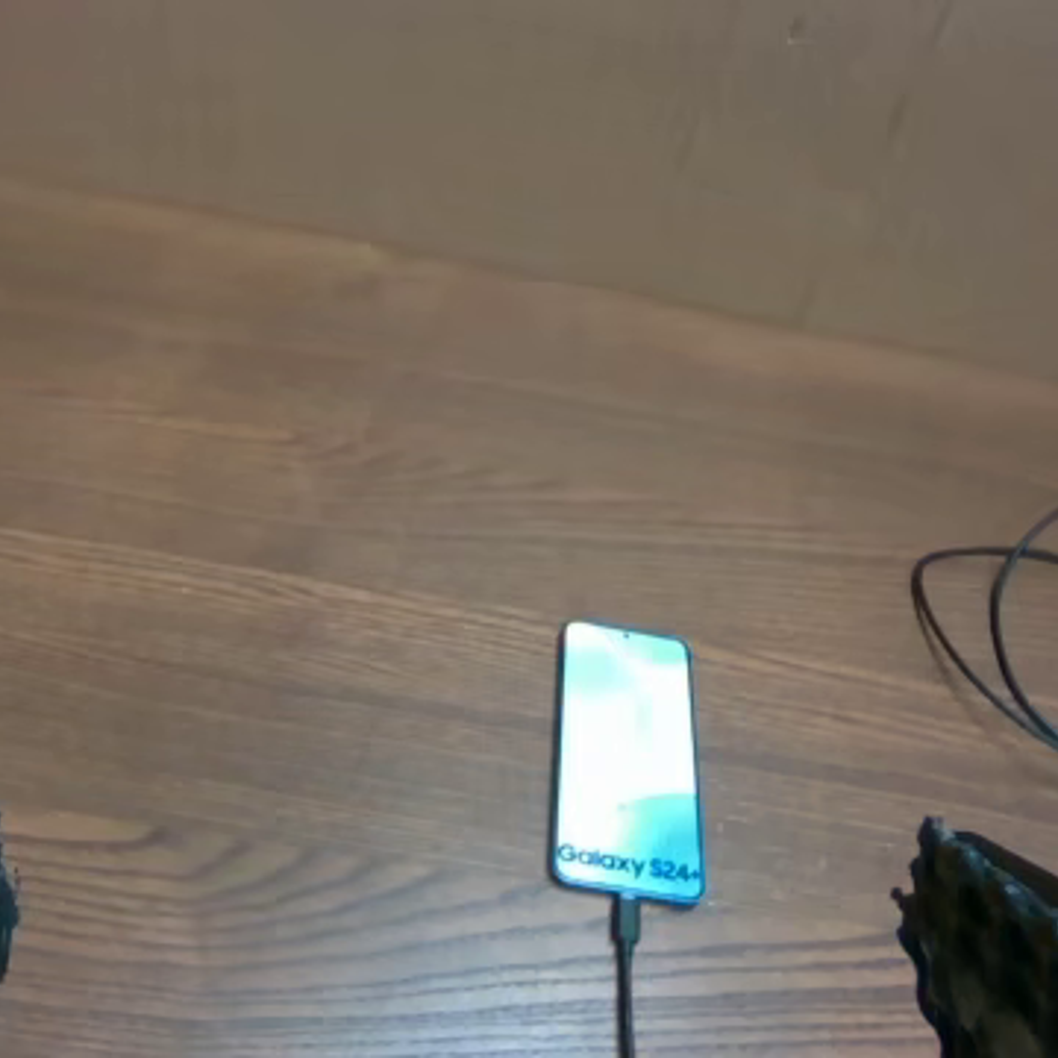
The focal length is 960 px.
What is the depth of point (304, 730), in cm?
48.4
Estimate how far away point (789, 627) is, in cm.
59.2
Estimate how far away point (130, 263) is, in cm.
73.0
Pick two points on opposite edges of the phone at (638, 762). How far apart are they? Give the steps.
Physical size ≈ 7.4 cm
Edge pixels: (555, 758), (693, 765)
Size in the image = √((693 − 555)² + (765 − 758)²) = 138 px
